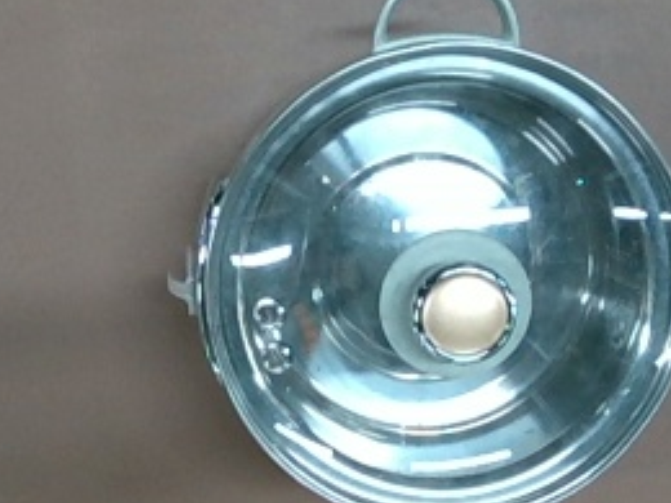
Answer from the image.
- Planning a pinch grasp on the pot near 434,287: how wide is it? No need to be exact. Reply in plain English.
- The width across the pot near 434,287 works out to 9 inches.
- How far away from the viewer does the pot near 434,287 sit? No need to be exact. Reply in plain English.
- The depth of the pot near 434,287 is 17 inches.
